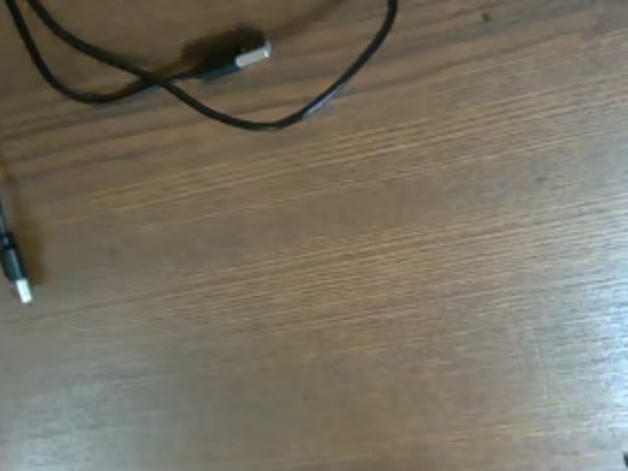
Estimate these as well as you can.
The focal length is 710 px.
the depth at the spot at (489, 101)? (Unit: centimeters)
28.6
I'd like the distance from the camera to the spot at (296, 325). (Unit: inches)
13.2
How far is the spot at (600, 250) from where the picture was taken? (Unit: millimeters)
306
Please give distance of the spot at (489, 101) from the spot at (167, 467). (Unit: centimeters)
24.6
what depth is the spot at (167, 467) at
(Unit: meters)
0.375
